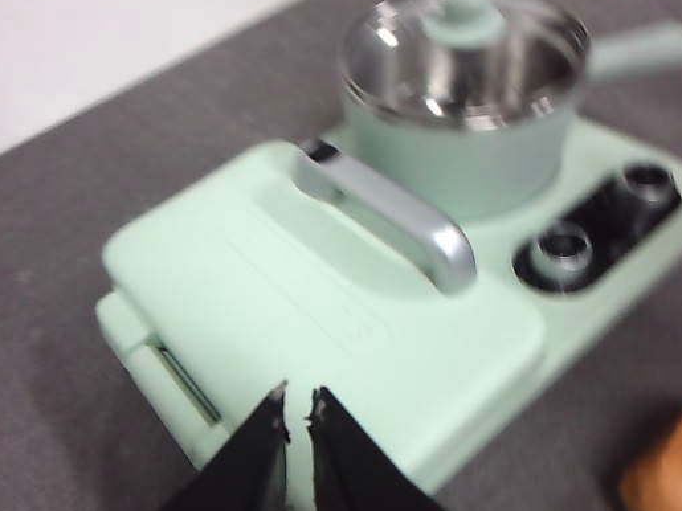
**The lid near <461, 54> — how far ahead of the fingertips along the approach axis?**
approximately 0.305 metres

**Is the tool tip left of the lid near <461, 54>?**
yes

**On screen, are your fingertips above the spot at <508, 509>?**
yes

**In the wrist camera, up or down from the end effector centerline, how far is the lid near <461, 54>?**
0.061 metres up

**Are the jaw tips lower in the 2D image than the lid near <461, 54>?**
yes

